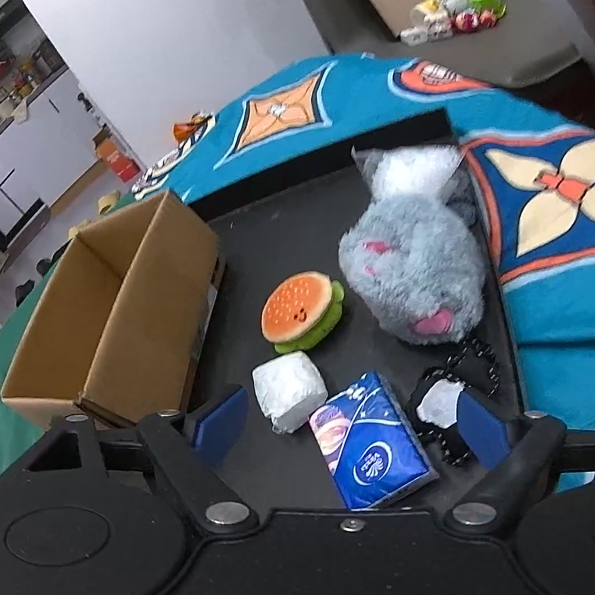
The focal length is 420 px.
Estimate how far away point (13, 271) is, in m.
2.193
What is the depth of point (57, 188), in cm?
225.8
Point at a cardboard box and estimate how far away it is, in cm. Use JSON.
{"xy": [110, 345], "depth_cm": 23.8}
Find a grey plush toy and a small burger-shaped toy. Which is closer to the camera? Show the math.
Grey plush toy: at (411, 256), depth ≈ 22.3 cm
Small burger-shaped toy: at (304, 309), depth ≈ 27.8 cm
Depths: 22.3 < 27.8
Closer to the camera: grey plush toy
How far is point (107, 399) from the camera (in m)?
0.225
